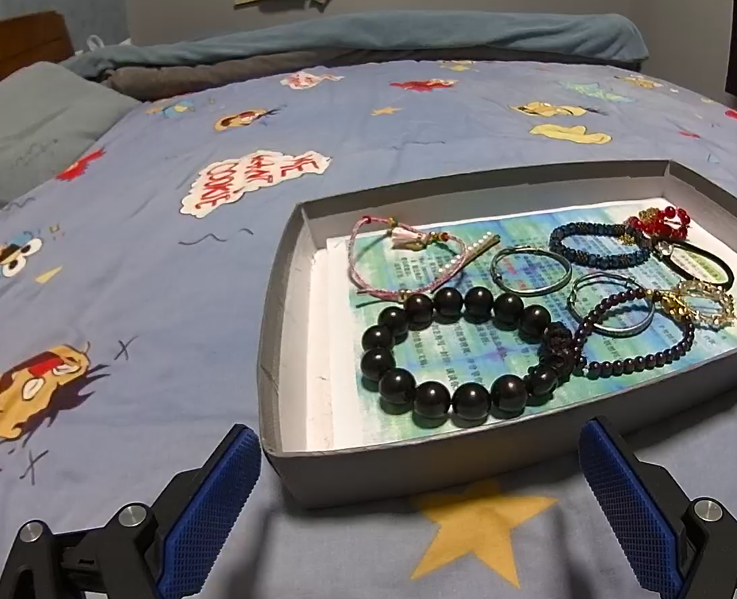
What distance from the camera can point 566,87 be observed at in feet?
2.188

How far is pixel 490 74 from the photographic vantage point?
0.794m

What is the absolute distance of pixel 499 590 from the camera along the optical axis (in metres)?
0.104

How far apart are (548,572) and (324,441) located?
9.5cm

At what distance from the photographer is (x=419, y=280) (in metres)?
0.229

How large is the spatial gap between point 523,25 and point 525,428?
1263mm

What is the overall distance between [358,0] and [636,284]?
7.434 ft

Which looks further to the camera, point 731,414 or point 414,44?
point 414,44

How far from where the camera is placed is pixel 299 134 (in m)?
0.504

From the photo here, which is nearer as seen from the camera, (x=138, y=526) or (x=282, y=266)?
(x=138, y=526)

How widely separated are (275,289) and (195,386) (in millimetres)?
62

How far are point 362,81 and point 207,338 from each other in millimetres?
758

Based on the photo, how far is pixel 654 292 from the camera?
7.05 inches

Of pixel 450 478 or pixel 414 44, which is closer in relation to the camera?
pixel 450 478

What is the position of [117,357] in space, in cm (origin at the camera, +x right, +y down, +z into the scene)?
(-14.8, 3.2, 21.0)

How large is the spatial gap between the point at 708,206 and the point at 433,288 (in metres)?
0.220

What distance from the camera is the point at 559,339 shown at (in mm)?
162

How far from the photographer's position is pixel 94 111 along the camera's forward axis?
2.590ft

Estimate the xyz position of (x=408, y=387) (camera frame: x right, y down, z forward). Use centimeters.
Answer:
(1.5, 3.3, 15.4)

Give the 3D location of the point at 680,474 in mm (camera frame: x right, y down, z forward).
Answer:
(114, 65, 112)

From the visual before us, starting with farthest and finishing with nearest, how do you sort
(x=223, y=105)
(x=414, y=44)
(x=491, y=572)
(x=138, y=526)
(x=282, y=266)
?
1. (x=414, y=44)
2. (x=223, y=105)
3. (x=282, y=266)
4. (x=491, y=572)
5. (x=138, y=526)

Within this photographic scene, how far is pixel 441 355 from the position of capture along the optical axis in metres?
0.180

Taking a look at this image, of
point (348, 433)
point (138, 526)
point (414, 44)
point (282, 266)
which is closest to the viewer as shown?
point (138, 526)
